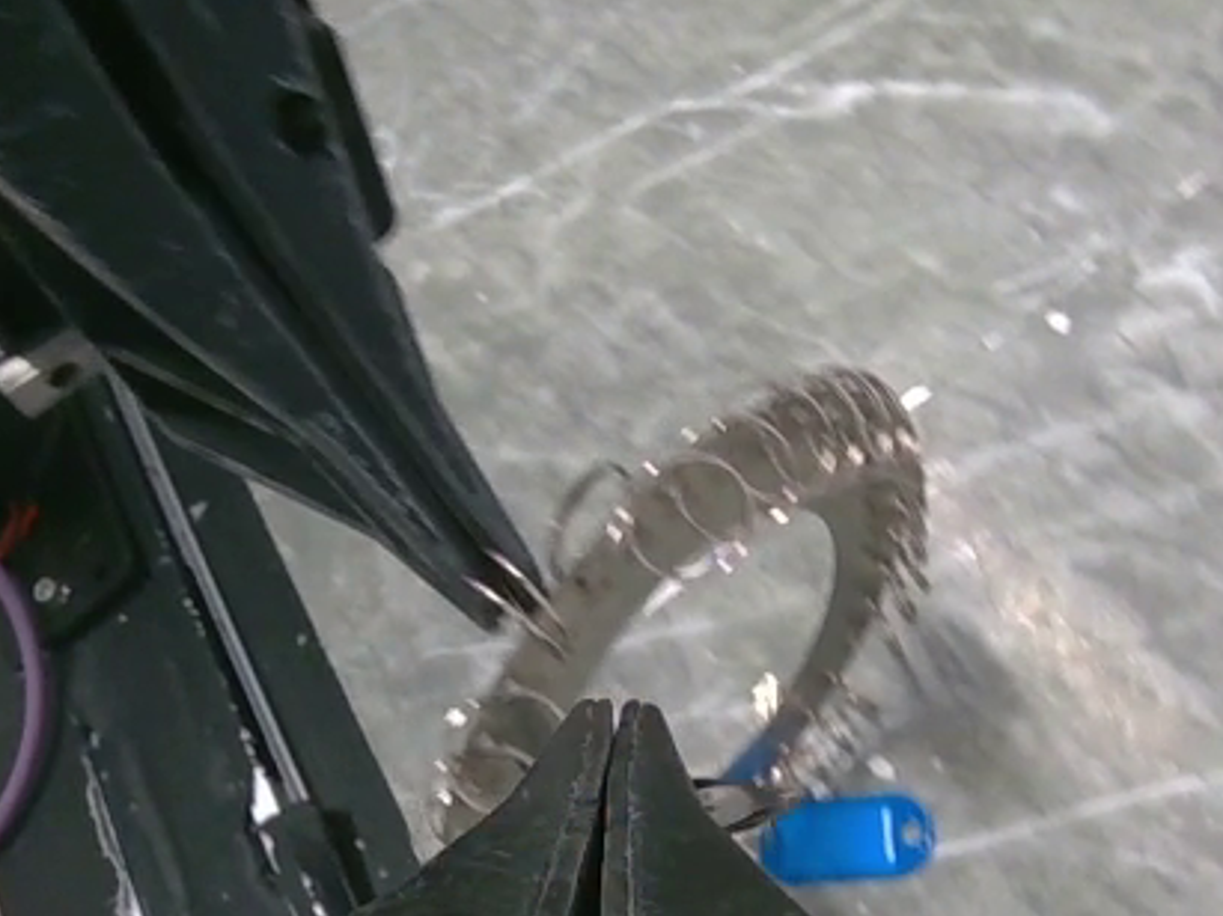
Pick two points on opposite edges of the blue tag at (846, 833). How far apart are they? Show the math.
Physical size ≈ 2.1 cm
Opposite edges: (843, 798), (850, 878)
Size in the image = sqrt((850 - 843)^2 + (878 - 798)^2) = 80 px
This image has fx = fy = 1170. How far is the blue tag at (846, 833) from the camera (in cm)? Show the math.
Depth = focal length * physical size / size in the image = 1170 * 2.1 / 80 = 30.7 cm
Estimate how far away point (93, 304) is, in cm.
17.9
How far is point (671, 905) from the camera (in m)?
0.083
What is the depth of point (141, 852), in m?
0.410
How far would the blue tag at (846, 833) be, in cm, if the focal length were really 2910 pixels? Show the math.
Depth = focal length * physical size / size in the image = 2910 * 2.1 / 80 = 76.4 cm
